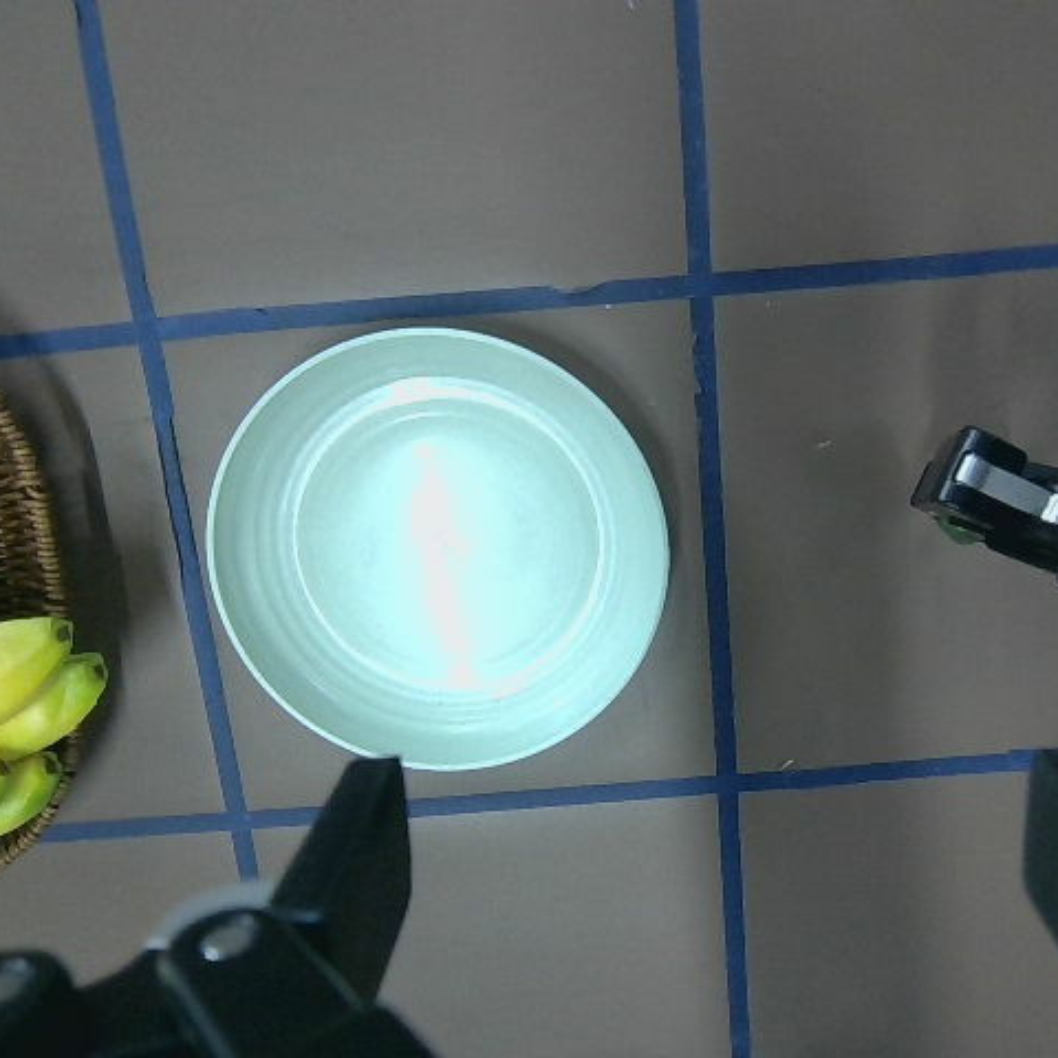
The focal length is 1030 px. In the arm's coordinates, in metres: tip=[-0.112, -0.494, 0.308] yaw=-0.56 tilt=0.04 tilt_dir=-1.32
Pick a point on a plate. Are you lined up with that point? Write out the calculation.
Plate: pixel (439, 527)
Going straight down, the gripper lands at: (661, 452)
Gap right in the picture ≈ -0.099 m
Gap up in the picture ≈ -0.030 m
Picture right, in the arm's axes = (cos(yaw), sin(yaw)) = (cos(-0.56), sin(-0.56)) = (0.847, -0.531)
Picture up, in the arm's axes = (-sin(yaw), cos(yaw)) = (0.531, 0.847)
Move = gap right * picture right + gap up * picture up = -0.099 * (0.847, -0.531) + (-0.030) * (0.531, 0.847) = (-0.100, 0.027) m
Goal = tip + move = (-0.112, -0.494) + (-0.100, 0.027) = (-0.212, -0.467) m
Length of the move = sqrt((-0.100)^2 + 0.027^2) = 0.104 m
Lined up (within 0.02 m)? 0.104 >= 0.02, so no
